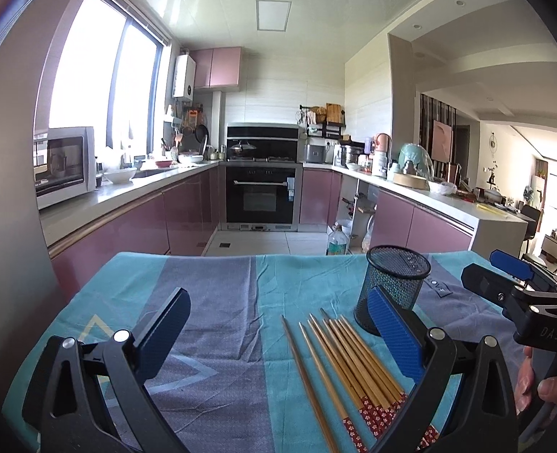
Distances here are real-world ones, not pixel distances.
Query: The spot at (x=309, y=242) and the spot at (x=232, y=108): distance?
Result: 1.95 meters
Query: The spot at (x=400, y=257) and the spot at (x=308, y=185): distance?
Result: 2.17 meters
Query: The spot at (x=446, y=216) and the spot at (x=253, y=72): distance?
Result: 2.77 meters
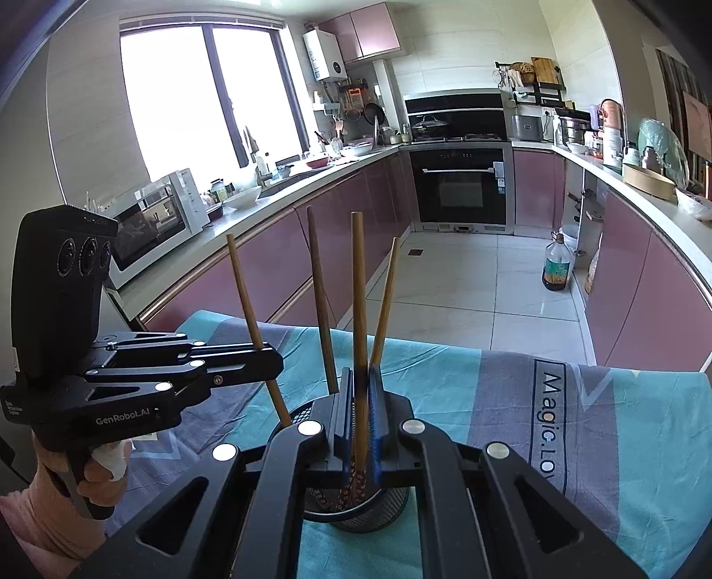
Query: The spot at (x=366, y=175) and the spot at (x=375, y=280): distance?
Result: 0.69 meters
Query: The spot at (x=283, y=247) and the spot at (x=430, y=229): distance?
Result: 1.65 meters
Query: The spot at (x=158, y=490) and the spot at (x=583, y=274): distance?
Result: 1.87 meters
